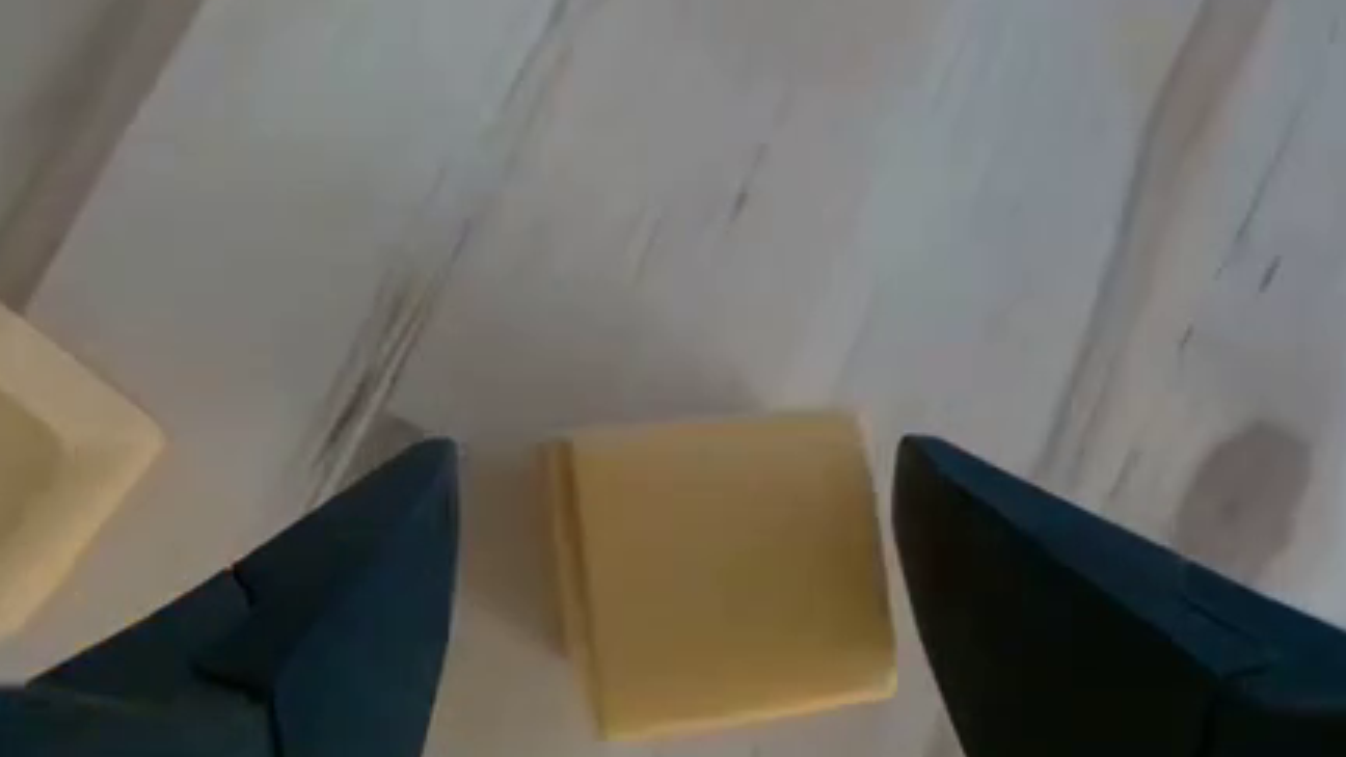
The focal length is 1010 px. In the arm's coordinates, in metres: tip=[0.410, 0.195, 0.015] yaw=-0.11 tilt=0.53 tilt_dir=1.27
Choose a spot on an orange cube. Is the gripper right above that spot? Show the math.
Orange cube: at (721, 562)
Going straight down, the gripper lands at: (690, 481)
Error right in the image ≈ 0.002 m
Error up in the image ≈ -0.008 m
Image right, in the arm's axes = (cos(yaw), sin(yaw)) = (cos(-0.11), sin(-0.11)) = (0.994, -0.110)
Image up, in the arm's axes = (-sin(yaw), cos(yaw)) = (0.110, 0.994)
Move = error right × image right + error up × image up = 0.002 × (0.994, -0.110) + (-0.008) × (0.110, 0.994) = (0.001, -0.008) m
New position = tip + move = (0.410, 0.195) + (0.001, -0.008) = (0.411, 0.187) m
Distance to move = √(0.001² + (-0.008)²) = 0.008 m
Lined up (within 0.02 m)? 0.008 < 0.02, so yes
